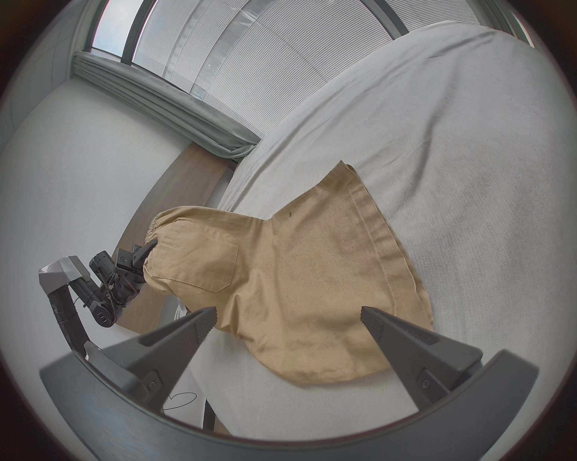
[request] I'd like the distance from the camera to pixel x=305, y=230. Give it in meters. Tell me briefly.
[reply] From where the picture was taken, pixel x=305, y=230 is about 0.241 meters away.
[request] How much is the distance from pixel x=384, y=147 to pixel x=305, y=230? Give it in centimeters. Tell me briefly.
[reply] distance from pixel x=384, y=147 to pixel x=305, y=230 is roughly 17.7 centimeters
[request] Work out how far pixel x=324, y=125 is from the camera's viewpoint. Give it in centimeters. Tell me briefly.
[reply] The distance between the lens and pixel x=324, y=125 is 38.4 centimeters.
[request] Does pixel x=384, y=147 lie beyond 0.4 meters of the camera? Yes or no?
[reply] no
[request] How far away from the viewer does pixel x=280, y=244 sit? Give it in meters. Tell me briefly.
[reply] Pixel x=280, y=244 sits 0.270 meters from the camera.
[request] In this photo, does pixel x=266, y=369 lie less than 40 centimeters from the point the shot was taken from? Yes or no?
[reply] yes
